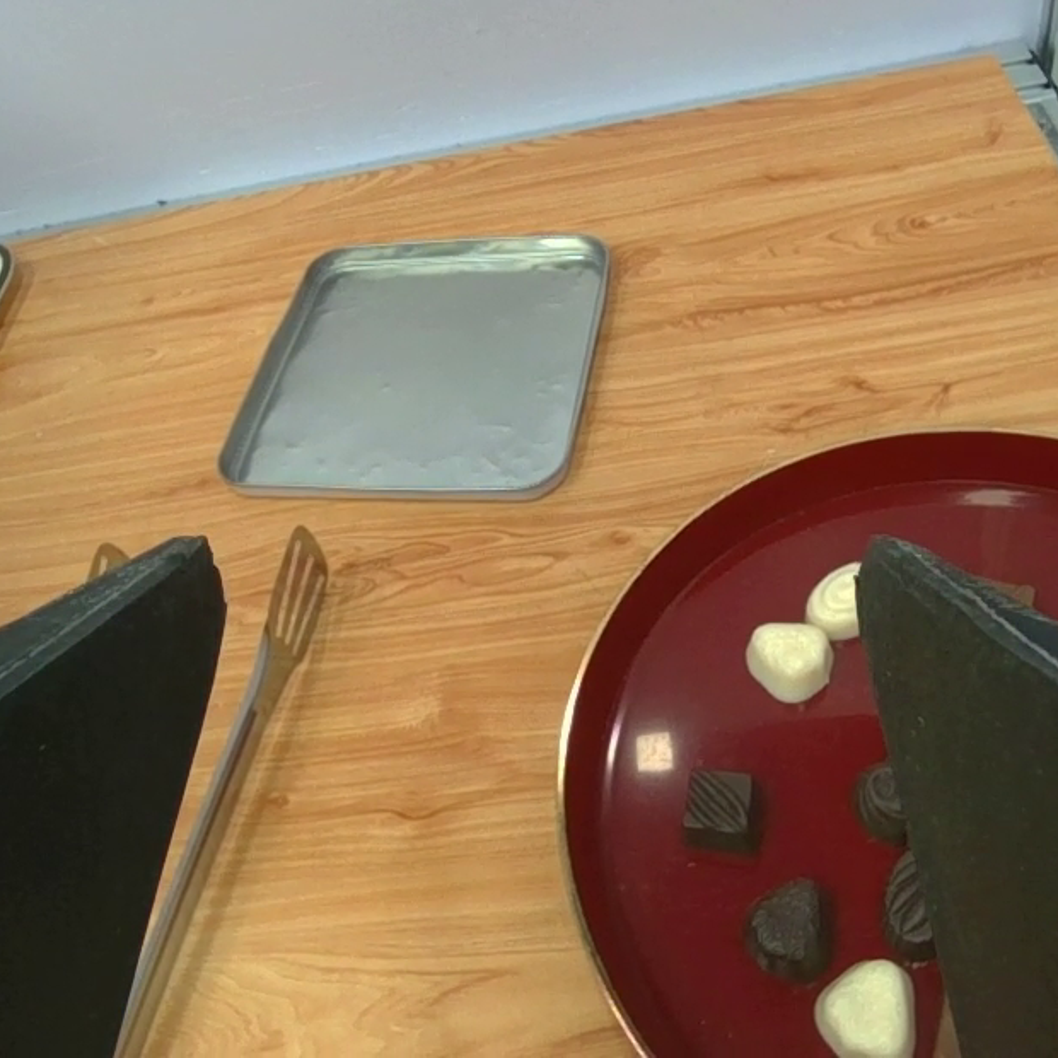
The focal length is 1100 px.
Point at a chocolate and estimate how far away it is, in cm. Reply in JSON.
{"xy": [785, 927], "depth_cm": 35.9}
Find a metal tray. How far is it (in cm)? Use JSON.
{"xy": [413, 403], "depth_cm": 58.3}
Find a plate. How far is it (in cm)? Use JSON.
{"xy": [1052, 514], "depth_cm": 45.9}
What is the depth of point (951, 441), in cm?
47.3
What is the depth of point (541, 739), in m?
0.442
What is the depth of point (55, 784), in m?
0.099
